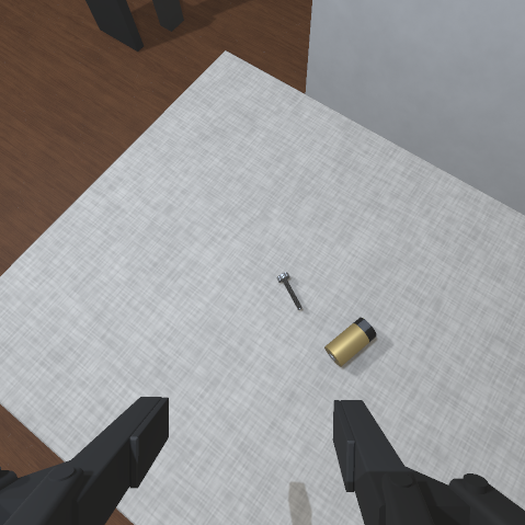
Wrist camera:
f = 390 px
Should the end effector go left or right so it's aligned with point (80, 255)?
left
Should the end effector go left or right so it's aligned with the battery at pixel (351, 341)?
right
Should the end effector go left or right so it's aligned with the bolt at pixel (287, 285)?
right
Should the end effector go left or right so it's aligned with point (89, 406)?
left
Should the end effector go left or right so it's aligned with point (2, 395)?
left
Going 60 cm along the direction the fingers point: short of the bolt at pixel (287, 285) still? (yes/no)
No.
